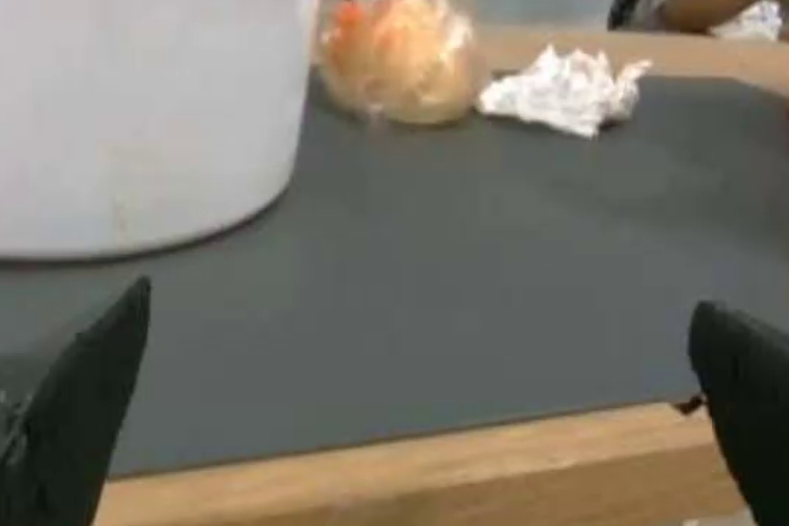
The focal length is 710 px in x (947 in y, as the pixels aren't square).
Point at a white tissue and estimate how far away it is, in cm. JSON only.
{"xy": [568, 93], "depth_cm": 45.3}
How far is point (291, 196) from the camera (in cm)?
30.6
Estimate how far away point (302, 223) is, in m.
0.285
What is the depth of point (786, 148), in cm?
45.7
